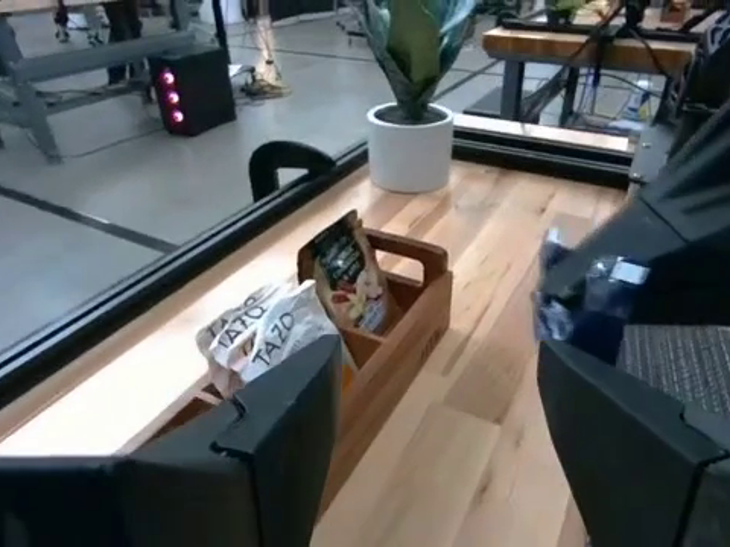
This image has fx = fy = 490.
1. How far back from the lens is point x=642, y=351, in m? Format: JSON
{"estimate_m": 0.33}
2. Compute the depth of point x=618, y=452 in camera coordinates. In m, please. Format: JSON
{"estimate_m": 0.07}
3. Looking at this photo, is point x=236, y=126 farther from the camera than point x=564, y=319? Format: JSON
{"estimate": true}
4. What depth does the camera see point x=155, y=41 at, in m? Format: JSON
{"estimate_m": 3.10}
